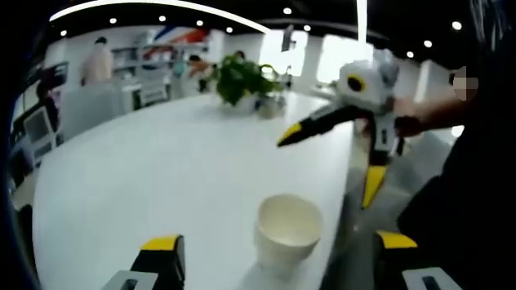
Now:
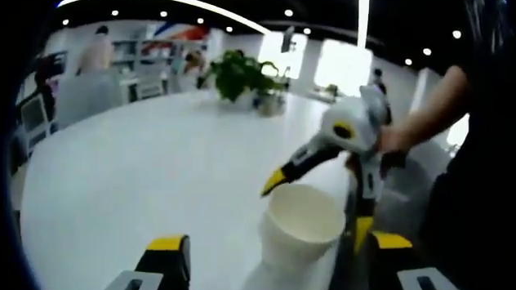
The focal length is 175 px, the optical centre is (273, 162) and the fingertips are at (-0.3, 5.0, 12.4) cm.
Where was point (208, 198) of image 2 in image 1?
[208, 203]
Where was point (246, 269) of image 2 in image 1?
[242, 269]
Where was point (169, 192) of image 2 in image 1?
[172, 199]
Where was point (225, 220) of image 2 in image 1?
[224, 224]
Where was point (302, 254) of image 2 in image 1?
[289, 256]
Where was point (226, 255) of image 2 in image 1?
[224, 256]
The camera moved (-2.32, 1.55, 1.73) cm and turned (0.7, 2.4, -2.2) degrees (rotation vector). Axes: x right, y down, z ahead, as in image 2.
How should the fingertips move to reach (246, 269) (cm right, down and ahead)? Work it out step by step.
Same point in image 1: (242, 269)
Lens distortion: too large to triangulate
Depth ≈ 19.2 cm
Right of the camera ≈ -3.6 cm
Down from the camera ≈ 13.9 cm
Offset = (right, down, depth) − fingertips = (-3.6, 13.9, 19.2) − (-0.3, 5.0, 12.4) = (-3.3, 8.9, 6.8) cm
Would the fingertips close on that exact spot? no
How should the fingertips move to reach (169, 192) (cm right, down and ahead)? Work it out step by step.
Same point in image 1: (172, 199)
Lens distortion: too large to triangulate
Depth ≈ 27.8 cm
Right of the camera ≈ -19.4 cm
Down from the camera ≈ 5.5 cm
Offset = (right, down, depth) − fingertips = (-19.4, 5.5, 27.8) − (-0.3, 5.0, 12.4) = (-19.1, 0.5, 15.4) cm
Would the fingertips close on that exact spot? no
